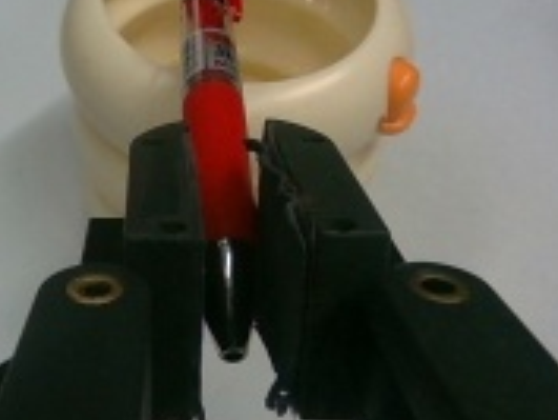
How far back is pixel column 531, row 11 relative to pixel column 55, row 194, as seen by the camera? A rough figure will do.
10 centimetres behind.
Could you estimate how far pixel column 458, row 285 is from the camera? A rough figure will do.
About 8 centimetres.
what depth is pixel column 86, row 80 at
A rough figure will do.
18 centimetres.
If I'm looking through this camera, how far away is pixel column 61, row 342? A rough figure will do.
Pixel column 61, row 342 sits about 6 centimetres away.
Could you estimate how far pixel column 531, row 178 is from the camera? A rough figure will do.
Close to 30 centimetres.
